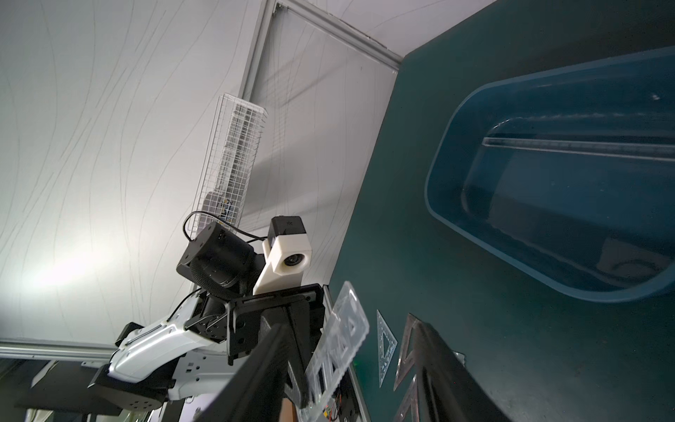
### how much sideways and how much vertical for the gripper to target the box at (456,146)
Answer in inches. Round it.
6 inches right; 0 inches up

### What is the projected distance from the fingertips to the box at (456,146) along the approach direction in inches? Round it.
11 inches

